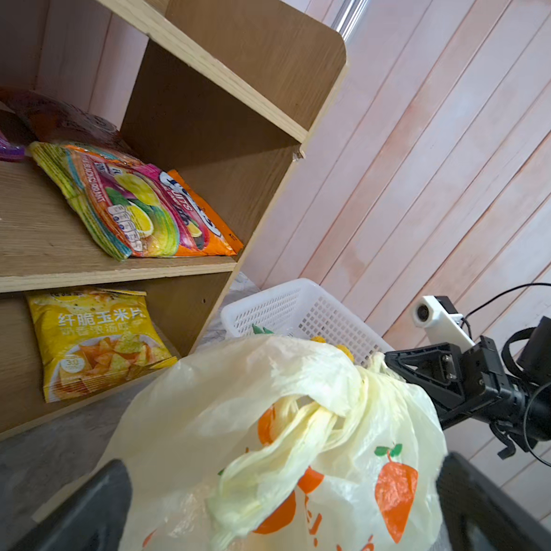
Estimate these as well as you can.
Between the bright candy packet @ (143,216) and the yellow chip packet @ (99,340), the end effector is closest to the bright candy packet.
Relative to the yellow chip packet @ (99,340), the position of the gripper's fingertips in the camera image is lower.
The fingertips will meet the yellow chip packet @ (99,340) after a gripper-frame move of 198 mm to the left, 113 mm down and 230 mm forward.
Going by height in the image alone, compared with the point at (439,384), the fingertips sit lower.
